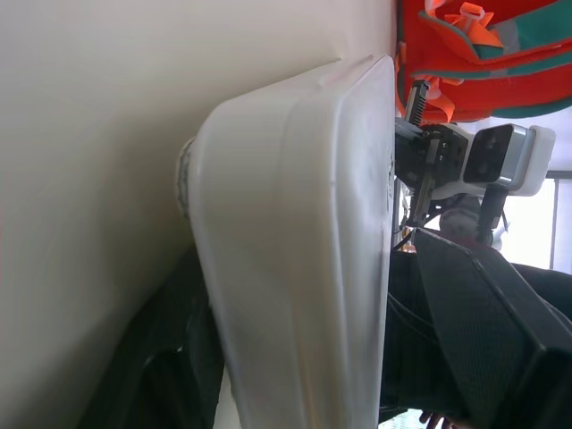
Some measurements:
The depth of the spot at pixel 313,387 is 6.4 cm.
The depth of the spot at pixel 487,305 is 6.4 cm.
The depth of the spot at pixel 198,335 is 6.3 cm.
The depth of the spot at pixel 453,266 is 7.6 cm.
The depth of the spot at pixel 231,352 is 6.7 cm.
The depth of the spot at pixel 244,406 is 7.4 cm.
